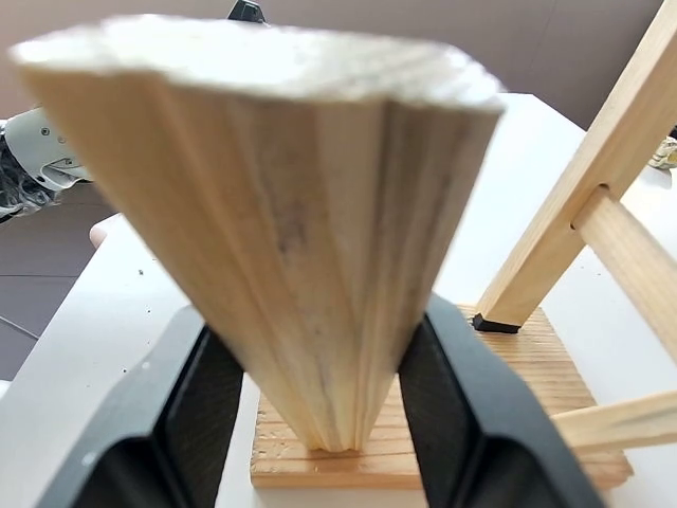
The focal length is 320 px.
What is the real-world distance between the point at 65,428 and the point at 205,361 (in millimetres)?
228

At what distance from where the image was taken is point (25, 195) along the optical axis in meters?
0.228

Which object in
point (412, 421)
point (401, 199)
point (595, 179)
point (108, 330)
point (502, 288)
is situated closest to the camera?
point (401, 199)

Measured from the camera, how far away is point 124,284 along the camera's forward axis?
0.991 ft

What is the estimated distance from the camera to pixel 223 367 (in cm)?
7.4

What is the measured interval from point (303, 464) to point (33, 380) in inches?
8.45

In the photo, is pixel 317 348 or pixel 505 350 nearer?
pixel 317 348

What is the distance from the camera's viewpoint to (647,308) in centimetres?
12.9

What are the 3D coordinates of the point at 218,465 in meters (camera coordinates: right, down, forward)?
(-0.024, 0.043, 0.071)

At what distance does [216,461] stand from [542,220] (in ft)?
0.656

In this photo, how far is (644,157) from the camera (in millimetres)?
150

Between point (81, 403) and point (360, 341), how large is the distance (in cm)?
24.8

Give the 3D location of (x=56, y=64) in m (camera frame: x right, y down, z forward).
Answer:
(-0.038, -0.029, 0.044)

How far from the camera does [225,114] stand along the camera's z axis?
46 mm

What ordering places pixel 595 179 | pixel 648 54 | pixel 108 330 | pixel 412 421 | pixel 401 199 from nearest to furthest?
pixel 401 199, pixel 412 421, pixel 648 54, pixel 595 179, pixel 108 330

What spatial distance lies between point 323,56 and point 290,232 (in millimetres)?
28

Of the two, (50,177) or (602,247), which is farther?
(50,177)

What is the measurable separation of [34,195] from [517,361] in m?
0.357

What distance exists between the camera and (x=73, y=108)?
46 millimetres

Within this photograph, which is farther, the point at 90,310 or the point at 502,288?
the point at 90,310

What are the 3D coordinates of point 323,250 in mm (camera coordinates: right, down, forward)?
(-1, -4, 60)

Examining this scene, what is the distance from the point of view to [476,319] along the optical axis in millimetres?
228

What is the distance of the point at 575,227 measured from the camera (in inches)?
6.75
